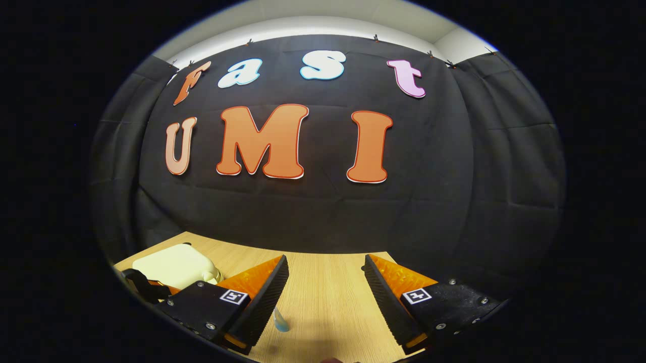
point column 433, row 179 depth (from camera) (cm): 58
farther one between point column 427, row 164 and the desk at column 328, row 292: point column 427, row 164
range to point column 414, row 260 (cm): 65
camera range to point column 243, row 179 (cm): 55
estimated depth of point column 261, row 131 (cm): 52
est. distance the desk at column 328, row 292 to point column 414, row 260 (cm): 51
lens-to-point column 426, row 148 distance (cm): 56
